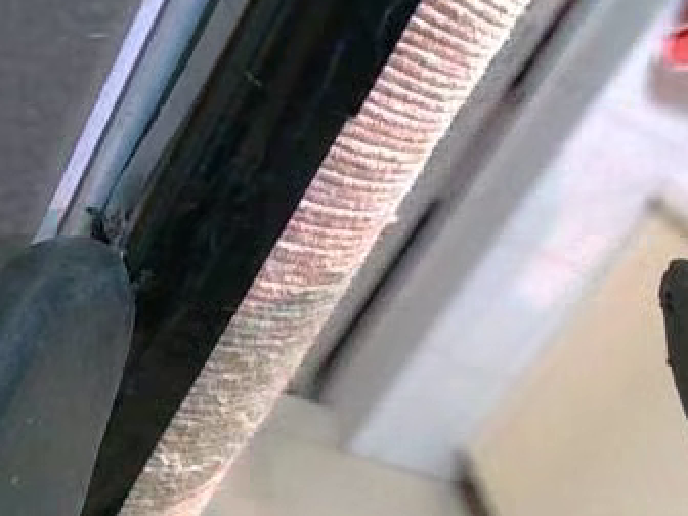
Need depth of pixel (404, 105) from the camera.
about 9.3 centimeters
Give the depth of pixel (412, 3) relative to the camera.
about 8.8 centimeters
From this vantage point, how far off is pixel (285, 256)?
about 10.2 centimeters
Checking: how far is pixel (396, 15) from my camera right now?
about 8.9 centimeters
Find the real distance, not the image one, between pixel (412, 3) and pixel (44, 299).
about 4.9 centimeters
